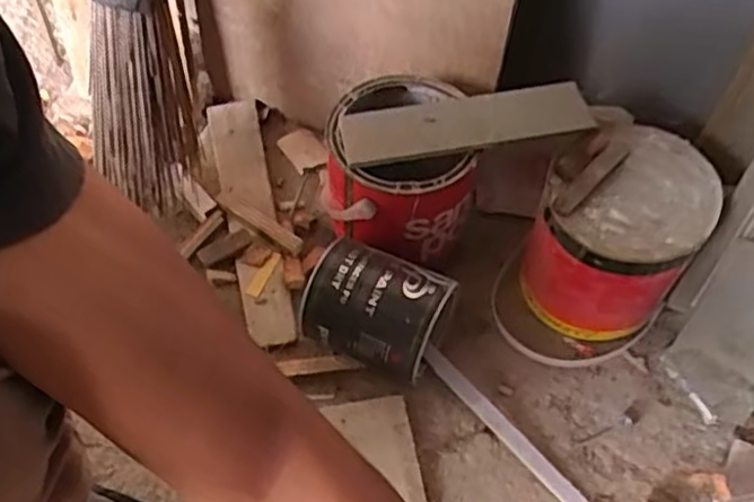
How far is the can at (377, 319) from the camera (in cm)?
72.3
